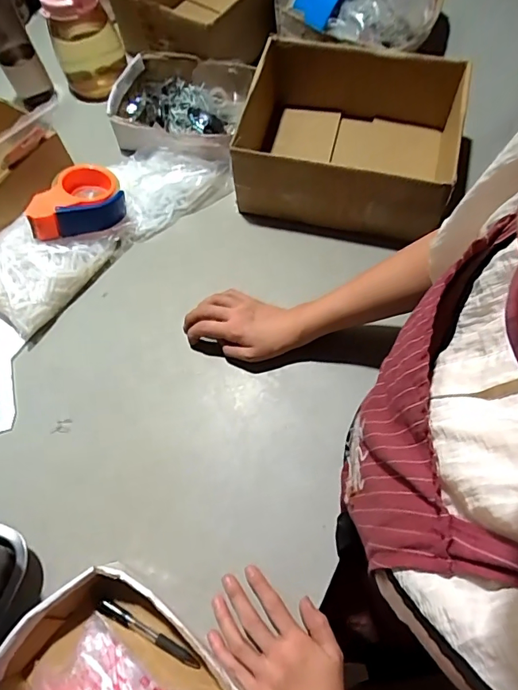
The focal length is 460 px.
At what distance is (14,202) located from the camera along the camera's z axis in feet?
2.331

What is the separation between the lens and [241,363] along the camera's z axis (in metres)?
0.632

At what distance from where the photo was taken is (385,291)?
53.6 cm

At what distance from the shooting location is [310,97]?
0.783m

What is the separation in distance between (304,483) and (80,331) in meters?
0.387

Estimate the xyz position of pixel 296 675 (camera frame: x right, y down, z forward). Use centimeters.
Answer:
(3.8, 34.0, 46.4)

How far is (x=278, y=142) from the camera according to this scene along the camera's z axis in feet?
2.651

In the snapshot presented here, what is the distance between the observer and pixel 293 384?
2.046 feet

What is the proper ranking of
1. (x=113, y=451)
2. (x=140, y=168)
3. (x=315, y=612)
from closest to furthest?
1. (x=315, y=612)
2. (x=113, y=451)
3. (x=140, y=168)

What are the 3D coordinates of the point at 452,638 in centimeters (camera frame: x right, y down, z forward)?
(8.5, 13.0, 19.8)

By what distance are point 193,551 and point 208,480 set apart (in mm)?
84

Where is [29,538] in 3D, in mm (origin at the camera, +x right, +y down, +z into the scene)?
(-277, 234, 557)

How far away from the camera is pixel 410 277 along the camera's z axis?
50.9 centimetres

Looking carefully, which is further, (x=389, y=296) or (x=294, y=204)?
(x=294, y=204)

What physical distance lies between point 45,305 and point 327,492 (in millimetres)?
471

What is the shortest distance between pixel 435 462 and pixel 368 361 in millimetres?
392

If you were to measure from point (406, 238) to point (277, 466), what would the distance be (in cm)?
38.3

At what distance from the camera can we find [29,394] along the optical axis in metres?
0.634

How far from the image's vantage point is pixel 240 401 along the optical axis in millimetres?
618

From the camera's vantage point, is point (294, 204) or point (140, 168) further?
point (140, 168)

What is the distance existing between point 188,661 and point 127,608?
0.088 m

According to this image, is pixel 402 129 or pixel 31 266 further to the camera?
pixel 402 129

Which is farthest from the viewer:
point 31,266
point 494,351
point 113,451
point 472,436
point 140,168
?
point 140,168
